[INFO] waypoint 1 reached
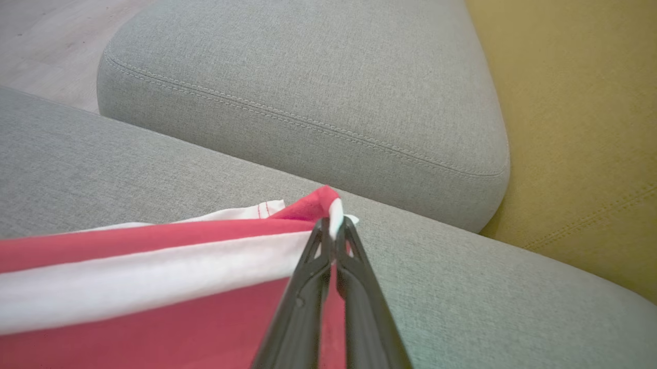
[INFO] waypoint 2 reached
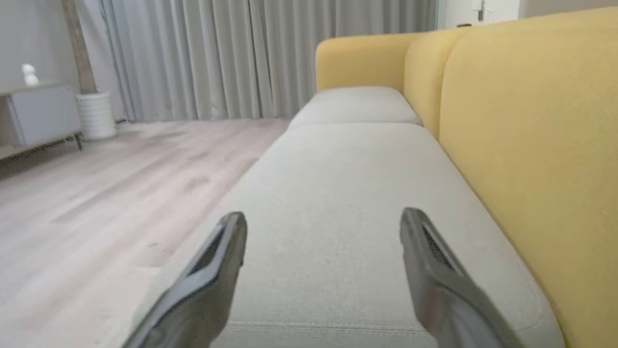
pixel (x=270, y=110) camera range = 3.646 m
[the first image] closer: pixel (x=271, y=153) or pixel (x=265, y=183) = pixel (x=265, y=183)
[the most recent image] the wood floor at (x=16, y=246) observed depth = 1.429 m
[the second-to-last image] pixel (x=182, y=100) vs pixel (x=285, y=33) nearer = pixel (x=182, y=100)
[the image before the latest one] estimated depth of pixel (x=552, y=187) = 0.316 m
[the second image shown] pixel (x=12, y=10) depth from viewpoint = 2.649 m
